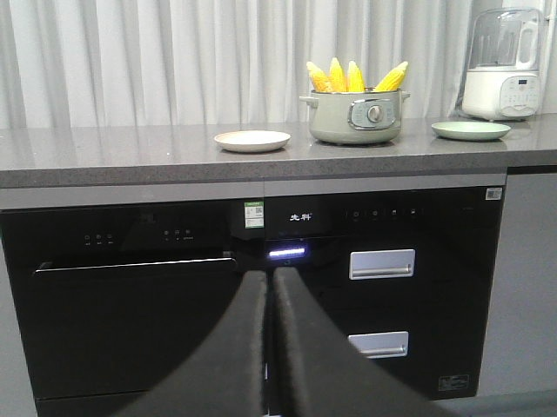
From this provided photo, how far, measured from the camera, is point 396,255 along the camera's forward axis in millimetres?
1073

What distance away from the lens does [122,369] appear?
1.066m

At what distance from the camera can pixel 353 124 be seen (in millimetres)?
1094

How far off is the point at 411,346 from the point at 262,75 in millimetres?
984

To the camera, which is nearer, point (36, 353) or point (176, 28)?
point (36, 353)

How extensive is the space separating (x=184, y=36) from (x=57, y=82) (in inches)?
18.67

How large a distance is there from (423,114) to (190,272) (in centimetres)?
107.6

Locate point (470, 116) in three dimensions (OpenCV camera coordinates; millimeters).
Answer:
(718, -260, 1541)

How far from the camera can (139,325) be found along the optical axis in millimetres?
1035

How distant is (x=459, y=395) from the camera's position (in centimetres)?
123.8

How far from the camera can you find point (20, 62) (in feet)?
4.764

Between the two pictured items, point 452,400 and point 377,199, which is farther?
point 452,400

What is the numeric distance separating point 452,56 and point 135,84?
1136mm

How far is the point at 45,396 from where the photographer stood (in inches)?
41.71

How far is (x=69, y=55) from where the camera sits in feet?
4.777

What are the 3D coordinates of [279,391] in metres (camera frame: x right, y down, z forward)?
(0.002, 0.038, 0.081)

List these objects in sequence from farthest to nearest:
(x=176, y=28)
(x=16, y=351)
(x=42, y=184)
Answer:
(x=176, y=28)
(x=16, y=351)
(x=42, y=184)

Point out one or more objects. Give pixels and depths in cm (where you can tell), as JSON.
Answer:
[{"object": "blender", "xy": [504, 65], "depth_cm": 144.8}, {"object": "pot", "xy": [357, 118], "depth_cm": 109.0}, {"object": "desk", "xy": [105, 161]}]
